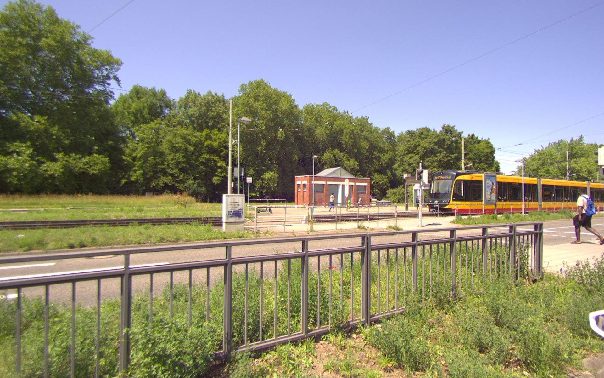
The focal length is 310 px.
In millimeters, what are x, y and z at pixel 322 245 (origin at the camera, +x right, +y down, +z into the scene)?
(556, 1574, 9437)

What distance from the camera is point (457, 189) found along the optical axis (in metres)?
23.1

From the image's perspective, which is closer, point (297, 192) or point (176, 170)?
point (297, 192)

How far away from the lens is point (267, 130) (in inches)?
2332

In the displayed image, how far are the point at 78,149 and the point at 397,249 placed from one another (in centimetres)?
4314

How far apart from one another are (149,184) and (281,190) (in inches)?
999

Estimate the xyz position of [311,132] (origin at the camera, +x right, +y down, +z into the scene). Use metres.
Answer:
(1.67, -13.73, 75.53)

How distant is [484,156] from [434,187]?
50768mm

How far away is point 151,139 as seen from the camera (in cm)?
5620

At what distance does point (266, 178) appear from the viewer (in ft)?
176

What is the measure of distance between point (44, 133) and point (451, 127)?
6531cm

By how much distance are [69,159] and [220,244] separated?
3487 centimetres

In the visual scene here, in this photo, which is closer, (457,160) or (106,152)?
(106,152)

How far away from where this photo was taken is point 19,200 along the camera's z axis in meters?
26.7

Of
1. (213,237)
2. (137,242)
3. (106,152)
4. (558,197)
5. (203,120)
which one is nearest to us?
(137,242)

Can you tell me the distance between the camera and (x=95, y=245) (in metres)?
8.77

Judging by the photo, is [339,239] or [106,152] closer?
[339,239]

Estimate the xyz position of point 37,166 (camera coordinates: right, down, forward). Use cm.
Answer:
(-2746, -242, 3191)

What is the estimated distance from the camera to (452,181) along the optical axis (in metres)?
26.3

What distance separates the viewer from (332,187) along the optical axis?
113 ft

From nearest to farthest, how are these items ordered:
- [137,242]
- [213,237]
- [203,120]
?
[137,242], [213,237], [203,120]

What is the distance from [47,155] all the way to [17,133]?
3990 millimetres

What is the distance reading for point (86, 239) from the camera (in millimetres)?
8863
